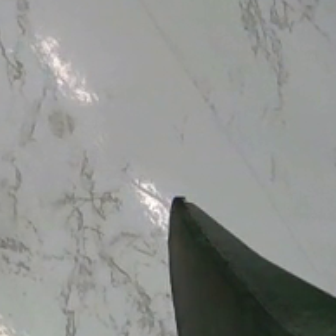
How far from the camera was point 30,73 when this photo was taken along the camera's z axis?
0.954 feet

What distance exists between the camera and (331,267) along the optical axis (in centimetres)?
38.8

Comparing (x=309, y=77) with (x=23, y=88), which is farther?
(x=309, y=77)

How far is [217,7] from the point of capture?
0.368 metres

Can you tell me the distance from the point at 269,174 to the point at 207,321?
0.856 feet

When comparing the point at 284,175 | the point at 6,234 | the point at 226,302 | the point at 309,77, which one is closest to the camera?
the point at 226,302

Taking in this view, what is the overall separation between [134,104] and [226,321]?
8.99 inches

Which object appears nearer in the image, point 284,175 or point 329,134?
point 284,175

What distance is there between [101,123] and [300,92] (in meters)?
0.138

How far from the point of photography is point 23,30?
292 millimetres

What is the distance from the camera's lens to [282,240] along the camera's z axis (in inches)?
14.53

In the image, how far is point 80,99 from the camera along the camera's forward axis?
305 millimetres

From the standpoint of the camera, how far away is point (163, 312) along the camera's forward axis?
31.4cm

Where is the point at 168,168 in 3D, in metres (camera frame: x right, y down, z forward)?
(0.000, 0.000, 0.330)

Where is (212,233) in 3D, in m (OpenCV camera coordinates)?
(0.007, 0.012, 0.125)

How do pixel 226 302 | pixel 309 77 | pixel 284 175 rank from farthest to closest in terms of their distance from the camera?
1. pixel 309 77
2. pixel 284 175
3. pixel 226 302

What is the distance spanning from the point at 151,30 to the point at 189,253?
0.226m

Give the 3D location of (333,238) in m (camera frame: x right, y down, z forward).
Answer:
(0.089, 0.038, 0.393)

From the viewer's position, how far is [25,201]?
0.280 meters

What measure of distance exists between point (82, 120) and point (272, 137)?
119 millimetres

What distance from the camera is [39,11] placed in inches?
11.76

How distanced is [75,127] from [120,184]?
0.110ft

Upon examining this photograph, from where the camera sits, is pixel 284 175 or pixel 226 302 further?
pixel 284 175
